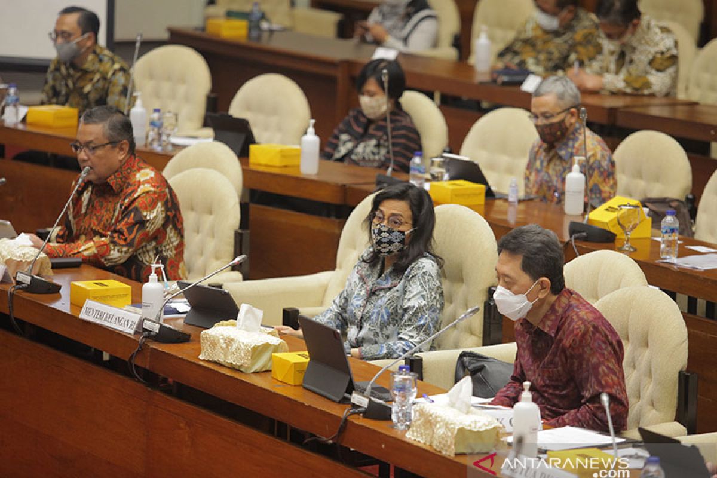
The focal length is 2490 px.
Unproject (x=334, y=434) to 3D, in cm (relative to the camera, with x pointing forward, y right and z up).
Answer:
(600, -6, -47)

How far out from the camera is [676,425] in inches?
260

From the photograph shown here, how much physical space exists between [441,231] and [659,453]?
3.20 meters

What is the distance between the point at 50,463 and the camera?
7.80 m

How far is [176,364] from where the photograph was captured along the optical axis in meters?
6.89

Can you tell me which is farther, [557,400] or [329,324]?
[329,324]

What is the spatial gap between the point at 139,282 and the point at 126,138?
2.35ft

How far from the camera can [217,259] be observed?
394 inches

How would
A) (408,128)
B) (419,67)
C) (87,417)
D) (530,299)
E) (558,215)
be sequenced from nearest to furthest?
(530,299) → (87,417) → (558,215) → (408,128) → (419,67)

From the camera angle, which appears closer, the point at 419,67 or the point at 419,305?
the point at 419,305

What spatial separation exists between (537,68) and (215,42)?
120 inches

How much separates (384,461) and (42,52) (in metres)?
12.0

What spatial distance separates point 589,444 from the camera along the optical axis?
5598 mm

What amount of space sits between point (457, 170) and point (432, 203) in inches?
113

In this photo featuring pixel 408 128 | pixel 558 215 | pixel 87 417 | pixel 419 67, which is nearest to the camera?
pixel 87 417

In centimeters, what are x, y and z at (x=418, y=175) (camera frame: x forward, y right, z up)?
(1120, 27, 28)

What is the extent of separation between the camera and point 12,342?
8.12 m

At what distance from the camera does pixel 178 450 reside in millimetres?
6930

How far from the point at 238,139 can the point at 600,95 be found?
2912mm

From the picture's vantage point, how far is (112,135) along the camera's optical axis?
30.6 feet

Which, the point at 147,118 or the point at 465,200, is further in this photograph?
the point at 147,118

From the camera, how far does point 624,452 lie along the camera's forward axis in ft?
18.1

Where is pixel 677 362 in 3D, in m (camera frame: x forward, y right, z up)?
(6.66, 0.85, -0.33)
